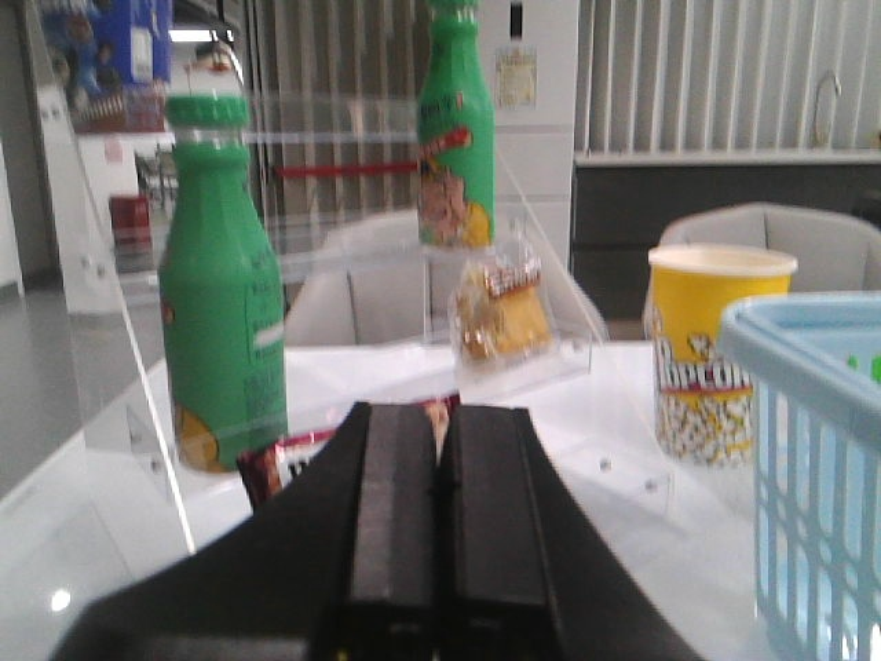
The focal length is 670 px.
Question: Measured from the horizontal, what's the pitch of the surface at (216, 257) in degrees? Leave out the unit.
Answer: 73

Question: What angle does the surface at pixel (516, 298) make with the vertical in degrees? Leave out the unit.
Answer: 7

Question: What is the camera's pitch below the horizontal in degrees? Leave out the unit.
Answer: 16

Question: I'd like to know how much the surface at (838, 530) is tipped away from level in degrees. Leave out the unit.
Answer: 81

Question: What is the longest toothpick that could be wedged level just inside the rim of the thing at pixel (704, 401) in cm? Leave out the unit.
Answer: 9.9

